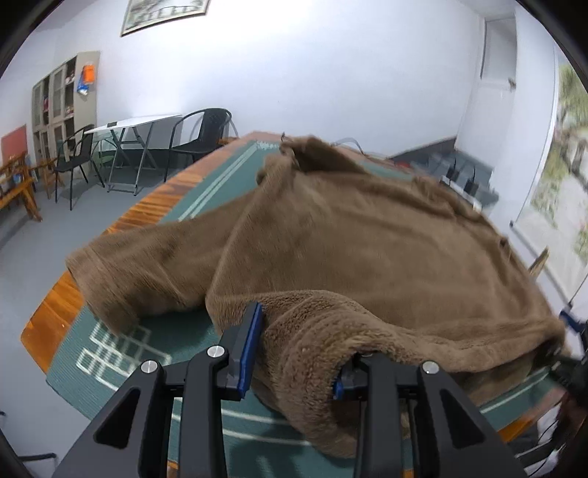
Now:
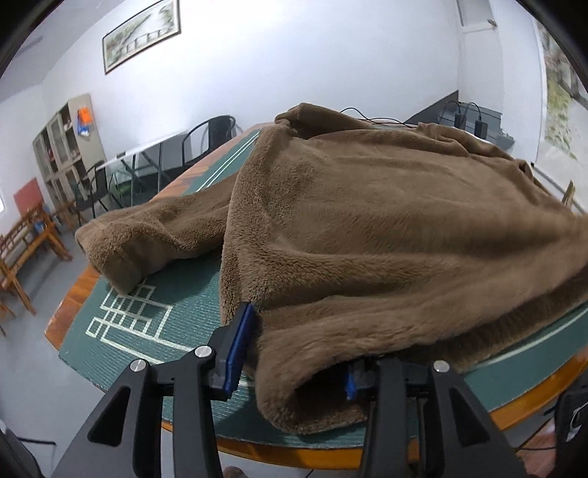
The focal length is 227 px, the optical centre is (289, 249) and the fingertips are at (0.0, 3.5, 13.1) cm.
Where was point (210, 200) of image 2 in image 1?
[205, 234]
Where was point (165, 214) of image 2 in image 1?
[164, 252]
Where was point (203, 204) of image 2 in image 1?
[199, 238]
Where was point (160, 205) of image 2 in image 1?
[158, 238]
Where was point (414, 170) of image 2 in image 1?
[404, 237]
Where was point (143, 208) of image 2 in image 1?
[142, 240]
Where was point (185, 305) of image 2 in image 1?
[184, 358]
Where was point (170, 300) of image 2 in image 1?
[167, 349]
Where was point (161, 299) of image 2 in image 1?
[158, 345]
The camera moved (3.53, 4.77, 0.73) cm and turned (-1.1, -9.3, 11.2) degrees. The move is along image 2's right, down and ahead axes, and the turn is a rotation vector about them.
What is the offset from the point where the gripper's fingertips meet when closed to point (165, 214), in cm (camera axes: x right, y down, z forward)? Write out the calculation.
Same point in image 1: (164, 252)
Lens distortion: too large to triangulate
Depth ≈ 17.4 cm
Right of the camera ≈ -10.8 cm
Down from the camera ≈ -3.0 cm
Offset = (right, down, depth) − fingertips = (-10.8, -3.0, 17.4) − (0.0, 3.5, 13.1) = (-10.8, -6.5, 4.3) cm
Would closing now pinch that exact spot? no
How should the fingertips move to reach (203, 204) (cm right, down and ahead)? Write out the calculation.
Same point in image 1: (199, 238)
Lens distortion: too large to triangulate
Depth ≈ 22.4 cm
Right of the camera ≈ -9.1 cm
Down from the camera ≈ -4.7 cm
Offset = (right, down, depth) − fingertips = (-9.1, -4.7, 22.4) − (0.0, 3.5, 13.1) = (-9.1, -8.2, 9.3) cm
Would closing now pinch that exact spot? no
